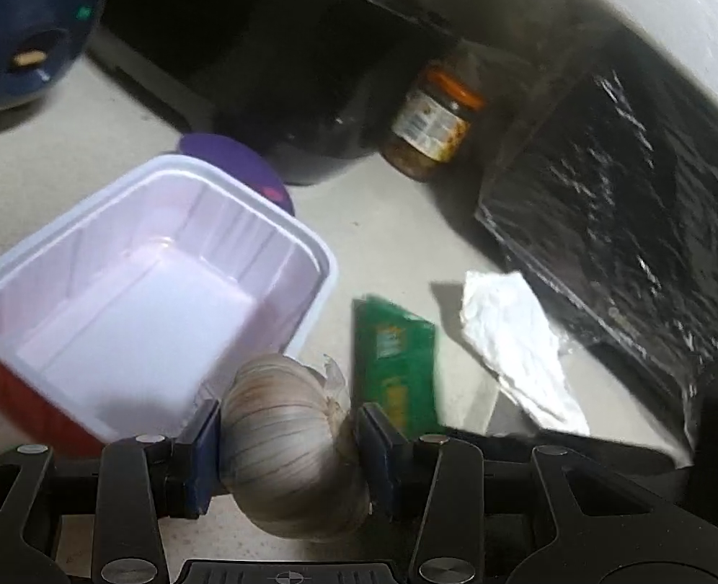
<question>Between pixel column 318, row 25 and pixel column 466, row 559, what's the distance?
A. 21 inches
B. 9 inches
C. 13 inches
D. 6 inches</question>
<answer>C</answer>
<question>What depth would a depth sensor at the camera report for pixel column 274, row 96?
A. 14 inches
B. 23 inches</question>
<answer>A</answer>
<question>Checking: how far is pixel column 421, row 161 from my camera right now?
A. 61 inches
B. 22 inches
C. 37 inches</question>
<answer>B</answer>
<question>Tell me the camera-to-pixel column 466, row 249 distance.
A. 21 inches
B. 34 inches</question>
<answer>A</answer>
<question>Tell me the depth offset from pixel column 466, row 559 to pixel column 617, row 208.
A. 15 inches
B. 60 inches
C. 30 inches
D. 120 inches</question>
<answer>A</answer>
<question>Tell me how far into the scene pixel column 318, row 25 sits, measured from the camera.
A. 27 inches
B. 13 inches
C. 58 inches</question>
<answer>B</answer>
